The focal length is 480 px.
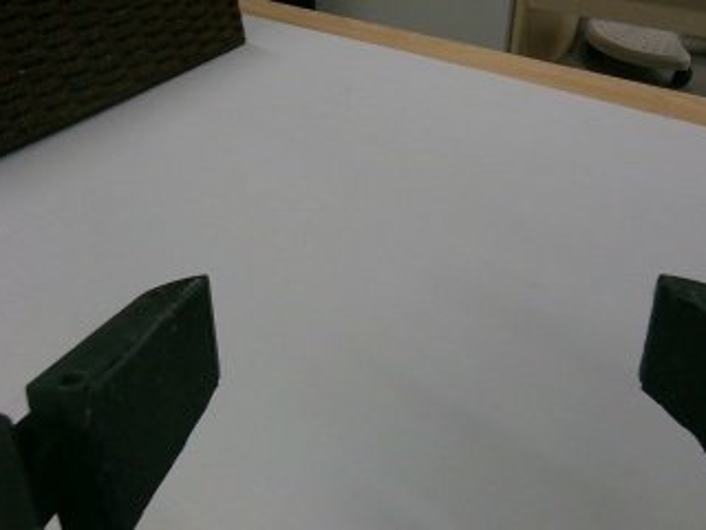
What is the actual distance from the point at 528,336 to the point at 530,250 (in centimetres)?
6.2

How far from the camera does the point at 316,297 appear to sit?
26.3 centimetres

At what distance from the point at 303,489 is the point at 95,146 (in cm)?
33.4

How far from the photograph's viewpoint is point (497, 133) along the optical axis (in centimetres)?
36.0

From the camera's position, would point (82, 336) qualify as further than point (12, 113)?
No

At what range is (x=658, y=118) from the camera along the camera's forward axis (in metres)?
0.356

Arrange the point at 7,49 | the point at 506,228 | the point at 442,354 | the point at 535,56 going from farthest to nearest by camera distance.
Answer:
the point at 535,56, the point at 7,49, the point at 506,228, the point at 442,354

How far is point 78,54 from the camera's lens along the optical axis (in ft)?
1.330

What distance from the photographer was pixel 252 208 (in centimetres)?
32.3

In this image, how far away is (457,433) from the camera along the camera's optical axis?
0.657ft

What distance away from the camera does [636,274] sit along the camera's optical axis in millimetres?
250

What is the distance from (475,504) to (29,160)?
0.408 meters

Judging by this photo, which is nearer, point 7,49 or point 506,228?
point 506,228

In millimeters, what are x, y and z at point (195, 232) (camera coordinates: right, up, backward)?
(-99, 20, -311)

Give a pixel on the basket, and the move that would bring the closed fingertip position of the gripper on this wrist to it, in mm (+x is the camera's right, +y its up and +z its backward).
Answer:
(51, 76), offset (-256, 157, -286)

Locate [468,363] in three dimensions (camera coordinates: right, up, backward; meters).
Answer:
(0.055, -0.046, -0.224)

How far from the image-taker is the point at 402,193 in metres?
0.320

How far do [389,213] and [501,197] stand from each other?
0.244ft
